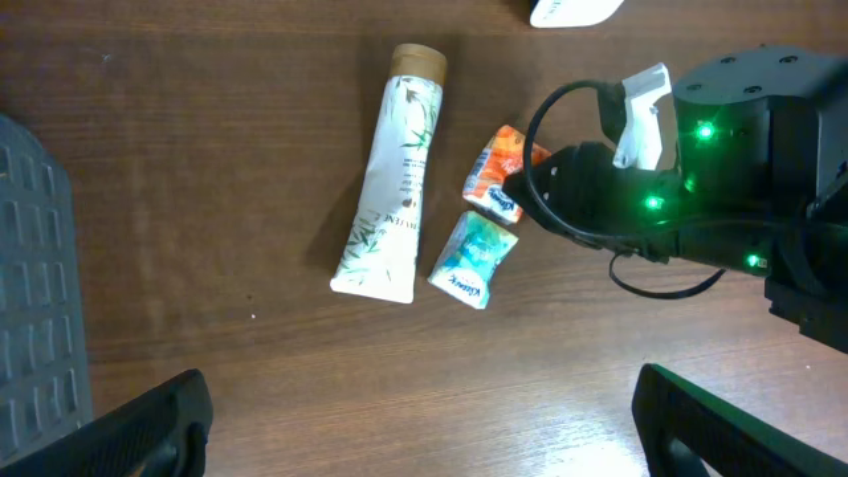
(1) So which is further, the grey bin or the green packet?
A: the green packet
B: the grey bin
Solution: A
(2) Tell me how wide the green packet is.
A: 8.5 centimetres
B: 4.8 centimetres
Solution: B
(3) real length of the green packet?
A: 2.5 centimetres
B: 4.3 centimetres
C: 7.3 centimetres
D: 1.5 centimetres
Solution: C
